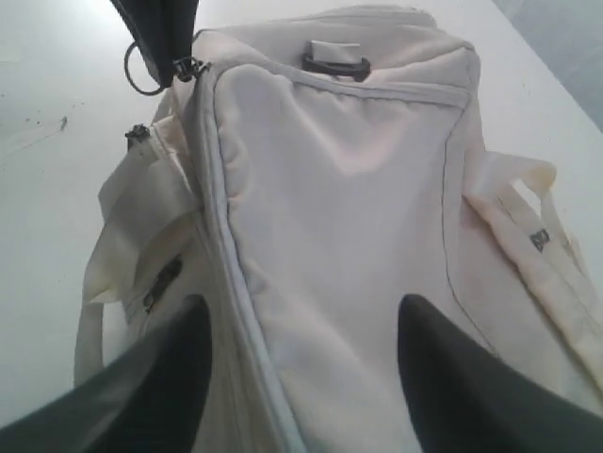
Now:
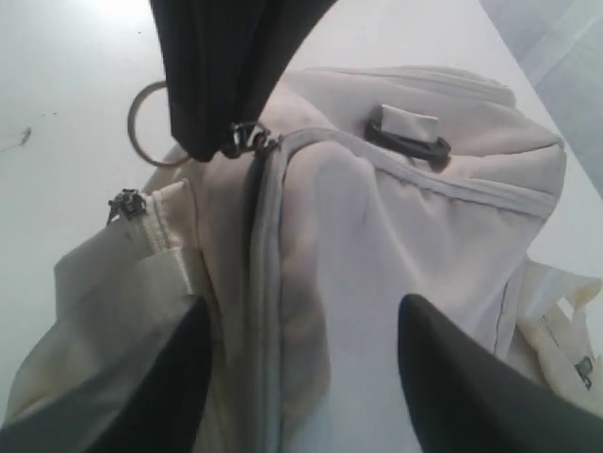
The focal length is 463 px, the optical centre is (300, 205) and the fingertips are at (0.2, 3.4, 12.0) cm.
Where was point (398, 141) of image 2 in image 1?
[326, 66]
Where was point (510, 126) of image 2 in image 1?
[423, 41]
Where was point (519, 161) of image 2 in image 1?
[427, 65]
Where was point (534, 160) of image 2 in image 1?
[440, 62]
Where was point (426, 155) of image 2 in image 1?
[349, 72]
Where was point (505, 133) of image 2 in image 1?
[419, 46]
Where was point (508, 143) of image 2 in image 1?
[421, 54]
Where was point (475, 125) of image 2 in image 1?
[394, 45]
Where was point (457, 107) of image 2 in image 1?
[376, 31]
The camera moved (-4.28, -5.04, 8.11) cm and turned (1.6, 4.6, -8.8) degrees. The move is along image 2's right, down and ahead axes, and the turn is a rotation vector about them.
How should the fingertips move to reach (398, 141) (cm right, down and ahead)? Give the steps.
Match in image 1: (326, 66)
Lens distortion: small
Corrected for the turn = (326, 66) rotated by (-1.6, -4.6, 8.8) degrees = (309, 83)
Shift in x = 309 − 398 = -89 px
Pixels from centre = 309 − 300 = 9 px
Depth = (focal length × move right − pixels from centre × move ahead) / shift = (463 × (-4.28) − 9 × 8.11) / (-89) = (-1981.64 − 72.99) / (-89) = -2054.63 / (-89) = 23.1 cm
Right of the camera = (x − centre x) × depth / focal length = (398 − 300) × 23.1 / 463 = 4.9 cm
Down from the camera = (y − centre y) × depth / focal length = (141 − 205) × 23.1 / 463 = -3.2 cm
From the fingertips = (right, down, depth) − fingertips = (4.9, -3.2, 23.1) − (0.2, 3.4, 12.0) = (4.7, -6.6, 11.1) cm
Between the fingers? no
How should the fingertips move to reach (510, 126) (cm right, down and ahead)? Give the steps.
Match in image 1: (423, 41)
Lens distortion: small
Corrected for the turn = (423, 41) rotated by (-1.6, -4.6, 8.8) degrees = (405, 76)
Shift in x = 405 − 510 = -105 px
Pixels from centre = 405 − 300 = 105 px
Depth = (focal length × move right − pixels from centre × move ahead) / shift = (463 × (-4.28) − 105 × 8.11) / (-105) = (-1981.64 − 851.55) / (-105) = -2833.19 / (-105) = 27.0 cm
Right of the camera ≈ 12.1 cm
Down from the camera ≈ -4.5 cm
From the fingertips = (right, down, depth) − fingertips = (12.1, -4.5, 27.0) − (0.2, 3.4, 12.0) = (11.9, -7.9, 15.0) cm
Between the fingers? no
